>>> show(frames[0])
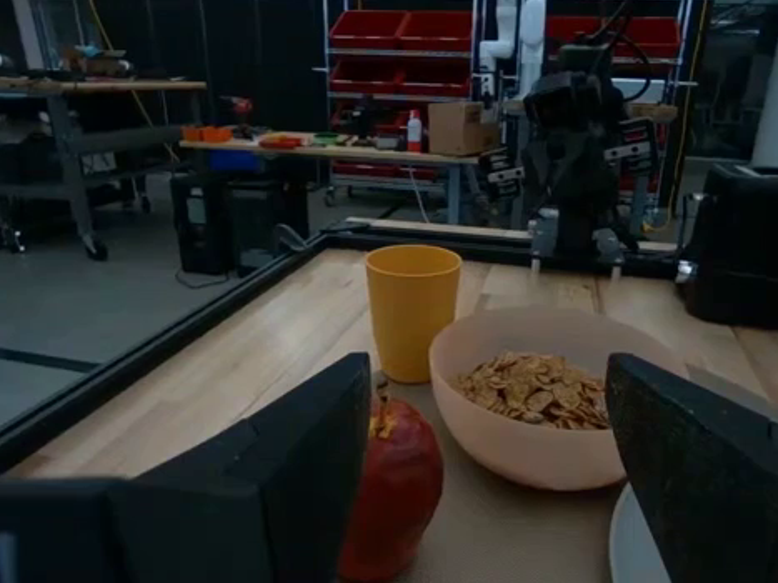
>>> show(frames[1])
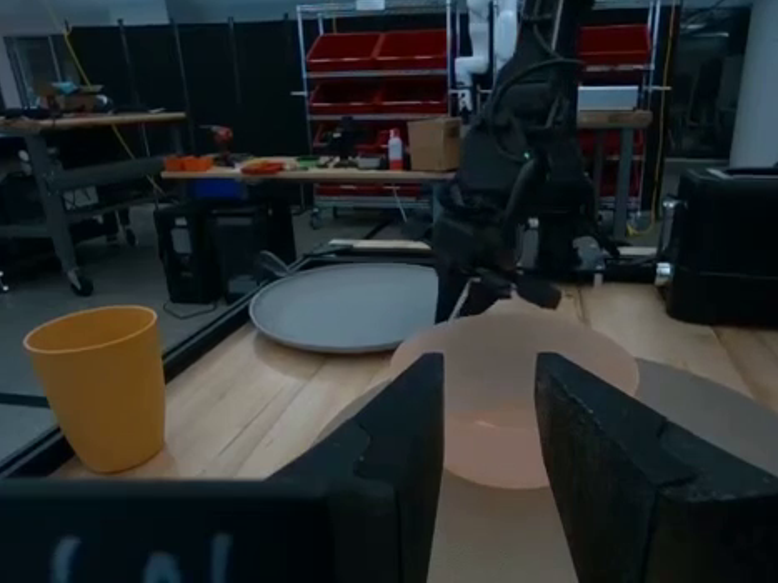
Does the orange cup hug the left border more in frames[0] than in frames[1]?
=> No
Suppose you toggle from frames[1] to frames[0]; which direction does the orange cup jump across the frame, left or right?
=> Right
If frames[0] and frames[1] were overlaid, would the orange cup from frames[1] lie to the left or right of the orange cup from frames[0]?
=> Left
